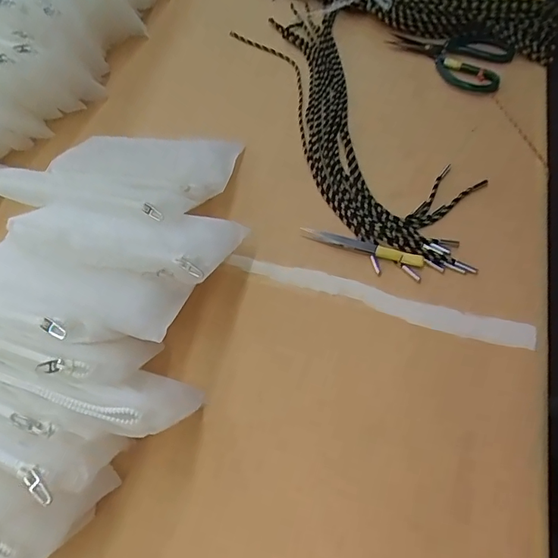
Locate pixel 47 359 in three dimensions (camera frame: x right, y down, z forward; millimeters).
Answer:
(-183, 63, 359)

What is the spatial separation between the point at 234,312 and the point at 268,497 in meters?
0.188

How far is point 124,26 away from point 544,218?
2.179 feet

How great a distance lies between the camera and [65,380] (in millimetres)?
350

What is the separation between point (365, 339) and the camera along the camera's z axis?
18.45 inches

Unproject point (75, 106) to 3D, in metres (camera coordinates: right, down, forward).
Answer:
(-0.290, -0.247, 0.648)

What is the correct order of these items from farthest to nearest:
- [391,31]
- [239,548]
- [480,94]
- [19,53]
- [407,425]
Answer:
[391,31] → [480,94] → [19,53] → [407,425] → [239,548]

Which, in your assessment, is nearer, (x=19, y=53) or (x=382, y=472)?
(x=382, y=472)

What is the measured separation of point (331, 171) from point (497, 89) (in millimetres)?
267

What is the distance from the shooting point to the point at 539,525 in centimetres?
36.6

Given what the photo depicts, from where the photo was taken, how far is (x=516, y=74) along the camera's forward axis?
62.4cm

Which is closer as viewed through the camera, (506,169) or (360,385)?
(360,385)

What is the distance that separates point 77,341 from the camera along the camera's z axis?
0.368 meters

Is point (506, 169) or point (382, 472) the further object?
point (506, 169)

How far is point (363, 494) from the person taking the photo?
40.0cm

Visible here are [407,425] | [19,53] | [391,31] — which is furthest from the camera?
[391,31]

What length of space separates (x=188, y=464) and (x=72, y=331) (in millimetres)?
159

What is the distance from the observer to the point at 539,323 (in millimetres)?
454

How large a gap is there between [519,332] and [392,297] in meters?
0.127

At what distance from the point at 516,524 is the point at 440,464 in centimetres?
7.0

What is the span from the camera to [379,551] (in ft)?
1.245

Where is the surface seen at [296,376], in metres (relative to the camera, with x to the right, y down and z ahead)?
(0.018, 0.099, 0.460)

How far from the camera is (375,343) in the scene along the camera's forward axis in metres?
0.466
